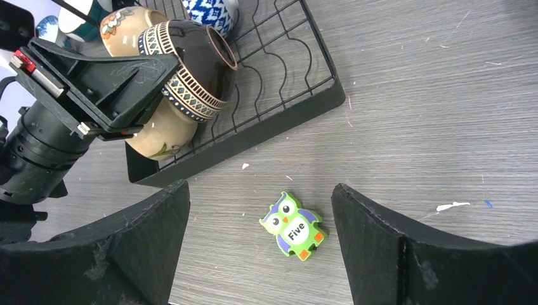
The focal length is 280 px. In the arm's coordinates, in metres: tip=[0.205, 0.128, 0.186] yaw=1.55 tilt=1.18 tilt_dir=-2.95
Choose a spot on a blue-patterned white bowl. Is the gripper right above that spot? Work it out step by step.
Blue-patterned white bowl: at (216, 13)
Spot straight below the gripper: (334, 208)
Offset right in the image ≈ -0.112 m
Offset up in the image ≈ 0.237 m
Image right, in the arm's axes = (cos(yaw), sin(yaw)) = (cos(1.55), sin(1.55)) = (0.021, 1.000)
Image up, in the arm's axes = (-sin(yaw), cos(yaw)) = (-1.000, 0.021)
Move = offset right * image right + offset up * image up = -0.112 * (0.021, 1.000) + 0.237 * (-1.000, 0.021) = (-0.239, -0.107) m
New position = tip + move = (0.205, 0.128) + (-0.239, -0.107) = (-0.034, 0.021) m
Distance to move = sqrt((-0.239)^2 + (-0.107)^2) = 0.262 m
Lined up (within 0.02 m)? 0.262 >= 0.02, so no
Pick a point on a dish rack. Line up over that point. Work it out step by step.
Dish rack: at (288, 86)
Spot straight below the gripper: (334, 208)
Offset right in the image ≈ -0.045 m
Offset up in the image ≈ 0.154 m
Image right, in the arm's axes = (cos(yaw), sin(yaw)) = (cos(1.55), sin(1.55)) = (0.021, 1.000)
Image up, in the arm's axes = (-sin(yaw), cos(yaw)) = (-1.000, 0.021)
Move = offset right * image right + offset up * image up = -0.045 * (0.021, 1.000) + 0.154 * (-1.000, 0.021) = (-0.155, -0.042) m
New position = tip + move = (0.205, 0.128) + (-0.155, -0.042) = (0.050, 0.086) m
Distance to move = sqrt((-0.155)^2 + (-0.042)^2) = 0.161 m
Lined up before the move (within 0.02 m)? 0.161 >= 0.02, so no
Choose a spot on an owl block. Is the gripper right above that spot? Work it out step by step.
Owl block: at (290, 222)
Spot straight below the gripper: (334, 208)
Offset right in the image ≈ -0.046 m
Offset up in the image ≈ -0.014 m
Image right, in the arm's axes = (cos(yaw), sin(yaw)) = (cos(1.55), sin(1.55)) = (0.021, 1.000)
Image up, in the arm's axes = (-sin(yaw), cos(yaw)) = (-1.000, 0.021)
Move = offset right * image right + offset up * image up = -0.046 * (0.021, 1.000) + (-0.014) * (-1.000, 0.021) = (0.013, -0.046) m
New position = tip + move = (0.205, 0.128) + (0.013, -0.046) = (0.218, 0.082) m
Distance to move = sqrt(0.013^2 + (-0.046)^2) = 0.048 m
Lined up (within 0.02 m)? 0.048 >= 0.02, so no
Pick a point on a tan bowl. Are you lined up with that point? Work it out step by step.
Tan bowl: at (124, 25)
Spot straight below the gripper: (334, 208)
Offset right in the image ≈ -0.231 m
Offset up in the image ≈ 0.234 m
Image right, in the arm's axes = (cos(yaw), sin(yaw)) = (cos(1.55), sin(1.55)) = (0.021, 1.000)
Image up, in the arm's axes = (-sin(yaw), cos(yaw)) = (-1.000, 0.021)
Move = offset right * image right + offset up * image up = -0.231 * (0.021, 1.000) + 0.234 * (-1.000, 0.021) = (-0.239, -0.226) m
New position = tip + move = (0.205, 0.128) + (-0.239, -0.226) = (-0.034, -0.098) m
Distance to move = sqrt((-0.239)^2 + (-0.226)^2) = 0.329 m
Lined up (within 0.02 m)? 0.329 >= 0.02, so no
